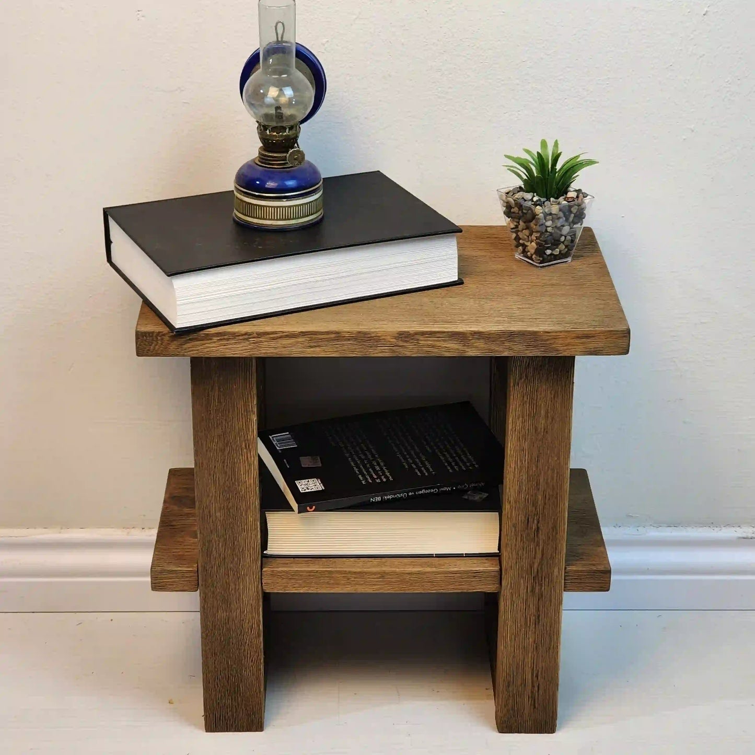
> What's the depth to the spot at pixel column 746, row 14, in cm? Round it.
Its depth is about 164cm.
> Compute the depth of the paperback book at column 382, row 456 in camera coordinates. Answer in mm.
It's about 1645mm away.
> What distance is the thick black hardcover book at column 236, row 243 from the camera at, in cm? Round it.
148cm.
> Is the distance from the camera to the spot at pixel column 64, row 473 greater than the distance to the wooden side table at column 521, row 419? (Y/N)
Y
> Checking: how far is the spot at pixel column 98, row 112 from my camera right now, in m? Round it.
1.66m or so.
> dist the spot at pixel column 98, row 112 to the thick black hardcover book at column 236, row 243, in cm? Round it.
About 27cm apart.
